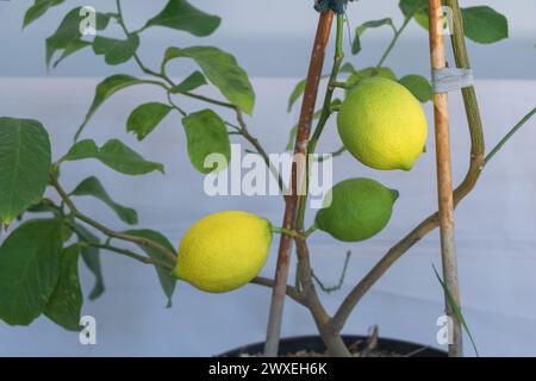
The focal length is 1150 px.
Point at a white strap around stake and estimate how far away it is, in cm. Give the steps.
Pixel: (452, 79)
Endpoints: (432, 82), (472, 76)
Size in pixels = sqrt((472 - 432)^2 + (82 - 76)^2) = 40 px
Real size: about 2.8 cm
Distance from the camera = focal length * real size / size in pixels = 1150 * 2.8 / 40 = 80.5 cm
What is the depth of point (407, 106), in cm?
79.1
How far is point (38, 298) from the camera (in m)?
1.002
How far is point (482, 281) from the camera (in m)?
1.338
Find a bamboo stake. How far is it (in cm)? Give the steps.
Pixel: (295, 182)
Endpoints: (269, 356), (324, 13)
Size in pixels = sqrt((324 - 269)^2 + (356 - 13)^2) = 347 px
Real size: about 27.0 cm
Distance from the camera = focal length * real size / size in pixels = 1150 * 27.0 / 347 = 89.5 cm
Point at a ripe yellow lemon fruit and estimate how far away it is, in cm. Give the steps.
Pixel: (223, 251)
Endpoints: (175, 276), (270, 225)
Size in pixels = sqrt((270 - 175)^2 + (276 - 225)^2) = 108 px
Real size: about 8.0 cm
Distance from the camera = focal length * real size / size in pixels = 1150 * 8.0 / 108 = 85.2 cm
